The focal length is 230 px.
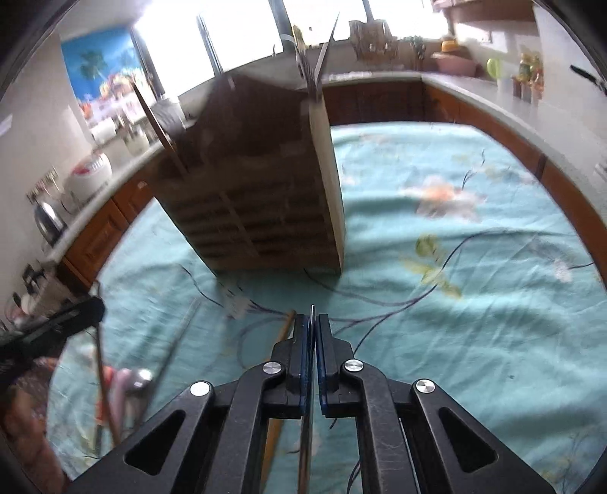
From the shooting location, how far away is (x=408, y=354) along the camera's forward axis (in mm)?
143

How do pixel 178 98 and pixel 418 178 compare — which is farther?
pixel 178 98

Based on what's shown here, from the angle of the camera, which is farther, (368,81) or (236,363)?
(368,81)

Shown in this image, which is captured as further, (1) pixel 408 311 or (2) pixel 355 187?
(2) pixel 355 187

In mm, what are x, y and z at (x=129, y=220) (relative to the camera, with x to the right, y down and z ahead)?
(-870, -196, 884)

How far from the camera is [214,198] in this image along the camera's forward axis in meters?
0.162

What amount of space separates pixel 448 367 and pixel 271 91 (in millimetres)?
242

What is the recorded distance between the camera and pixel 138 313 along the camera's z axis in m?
0.231

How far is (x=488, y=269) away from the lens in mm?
163

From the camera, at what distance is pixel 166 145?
0.164 metres

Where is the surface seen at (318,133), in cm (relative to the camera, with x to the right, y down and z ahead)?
(0.6, -7.9, 13.0)

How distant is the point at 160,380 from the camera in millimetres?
169

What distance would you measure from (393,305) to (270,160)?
136mm

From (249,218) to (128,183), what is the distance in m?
1.134

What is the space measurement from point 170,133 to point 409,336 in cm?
26.7

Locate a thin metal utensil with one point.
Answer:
[312,323]

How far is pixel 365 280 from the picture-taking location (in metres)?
0.193

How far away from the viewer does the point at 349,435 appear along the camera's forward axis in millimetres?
117
